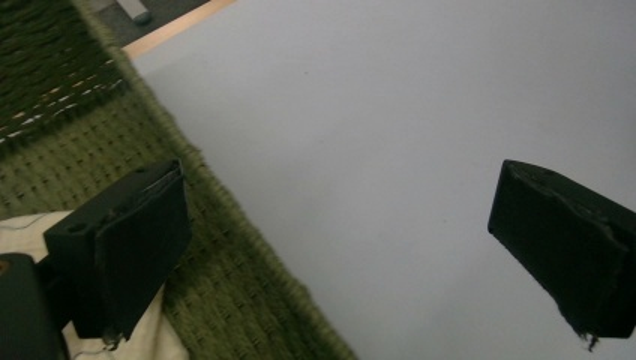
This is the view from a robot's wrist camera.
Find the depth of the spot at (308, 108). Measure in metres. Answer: 0.30
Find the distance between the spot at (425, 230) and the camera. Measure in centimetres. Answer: 25
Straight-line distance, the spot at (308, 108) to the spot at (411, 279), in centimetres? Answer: 17
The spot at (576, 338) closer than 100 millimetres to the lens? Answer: No
